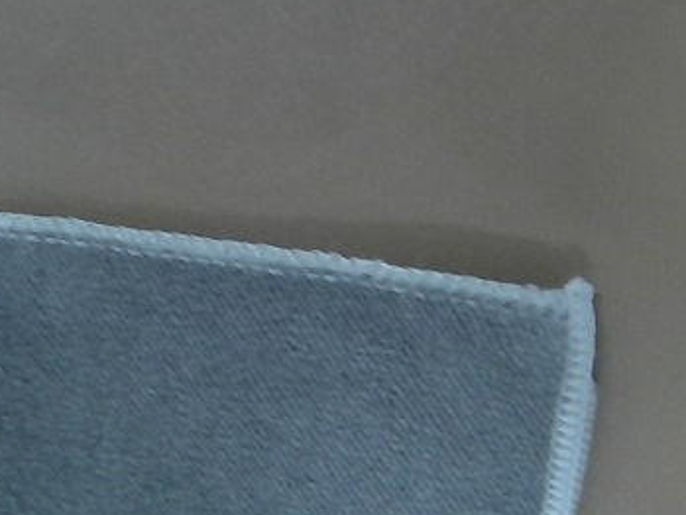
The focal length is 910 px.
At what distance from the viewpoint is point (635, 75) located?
187mm

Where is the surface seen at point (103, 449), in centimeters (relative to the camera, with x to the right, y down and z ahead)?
(-5.8, 4.7, 21.5)

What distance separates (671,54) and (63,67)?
12.7 cm

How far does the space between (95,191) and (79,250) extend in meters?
0.014

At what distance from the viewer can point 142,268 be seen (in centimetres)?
20.5

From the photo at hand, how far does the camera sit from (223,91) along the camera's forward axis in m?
0.197

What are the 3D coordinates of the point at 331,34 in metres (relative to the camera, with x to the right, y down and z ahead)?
(-0.003, -0.047, 0.191)

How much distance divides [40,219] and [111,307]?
0.027m

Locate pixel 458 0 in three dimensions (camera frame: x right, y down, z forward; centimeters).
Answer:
(2.3, -5.2, 18.7)

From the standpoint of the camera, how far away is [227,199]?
20.3 cm

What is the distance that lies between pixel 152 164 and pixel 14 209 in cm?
3.7

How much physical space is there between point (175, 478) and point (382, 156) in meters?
0.091

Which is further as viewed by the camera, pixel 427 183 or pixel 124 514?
pixel 124 514

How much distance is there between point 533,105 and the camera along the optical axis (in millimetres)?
190

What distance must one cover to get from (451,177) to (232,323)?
0.190 feet

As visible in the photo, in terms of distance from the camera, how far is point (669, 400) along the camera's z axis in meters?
0.203

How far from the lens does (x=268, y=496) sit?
21.3cm

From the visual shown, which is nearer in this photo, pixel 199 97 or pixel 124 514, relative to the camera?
pixel 199 97

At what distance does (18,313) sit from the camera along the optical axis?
21.0cm

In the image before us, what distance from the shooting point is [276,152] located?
0.199 meters
